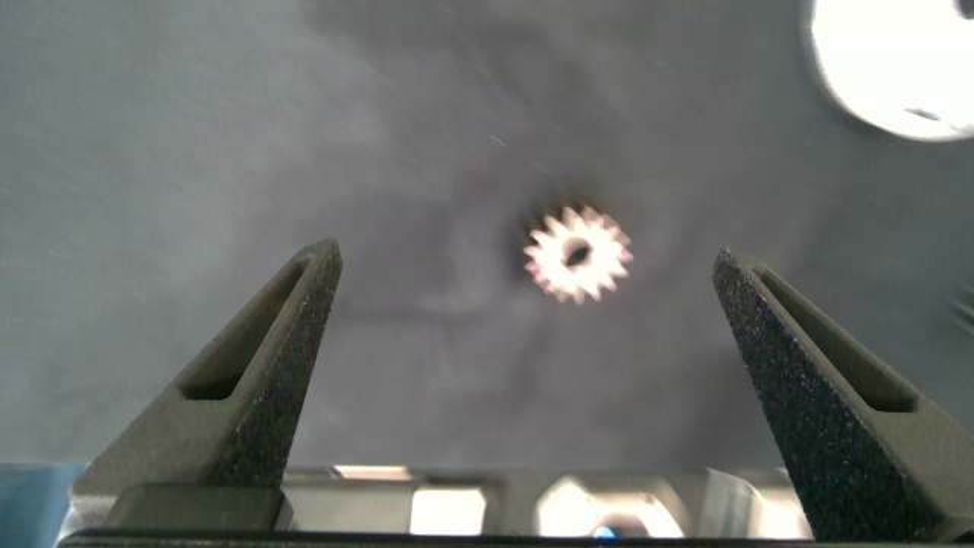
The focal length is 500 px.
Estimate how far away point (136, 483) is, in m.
0.062
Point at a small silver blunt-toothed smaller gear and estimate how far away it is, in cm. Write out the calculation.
Pixel: (580, 256)
Edge pixels: (543, 289), (612, 220)
Apparent span = sqrt((612 - 543)^2 + (289 - 220)^2) = 98 px
True span ≈ 4.2 cm
Depth = focal length * true span / apparent span = 500 * 4.2 / 98 = 21.4 cm
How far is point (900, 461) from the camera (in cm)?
6.9
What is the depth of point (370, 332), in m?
0.248
